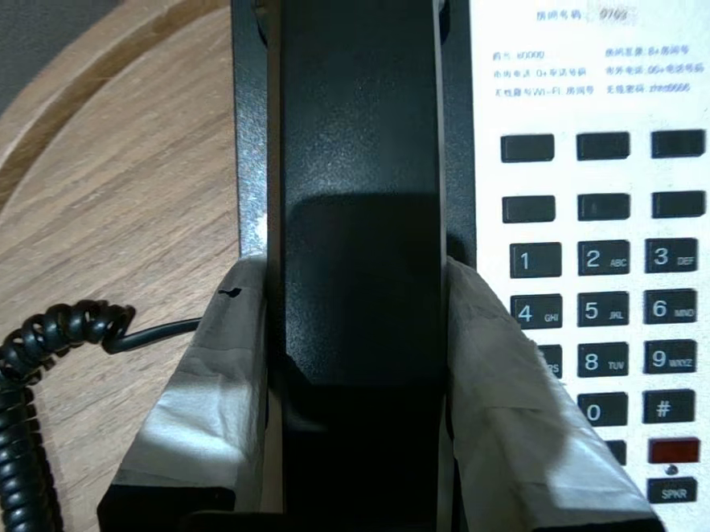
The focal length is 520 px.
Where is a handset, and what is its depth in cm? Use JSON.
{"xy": [359, 160], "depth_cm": 9.6}
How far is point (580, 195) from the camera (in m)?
0.15
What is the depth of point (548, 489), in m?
0.06
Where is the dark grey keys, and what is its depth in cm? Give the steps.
Pixel: (603, 309)
Opposite edges: (578, 309), (628, 309)
Apparent size = 628 − 578 = 50 px
Physical size ≈ 1.5 cm
Depth = focal length × physical size ÷ apparent size = 520 × 1.5 ÷ 50 = 15.6 cm
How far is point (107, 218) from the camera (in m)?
0.20
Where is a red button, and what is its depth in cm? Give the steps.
Pixel: (674, 449)
Opposite edges: (649, 450), (699, 450)
Apparent size = 699 − 649 = 50 px
Physical size ≈ 1.5 cm
Depth = focal length × physical size ÷ apparent size = 520 × 1.5 ÷ 50 = 15.6 cm
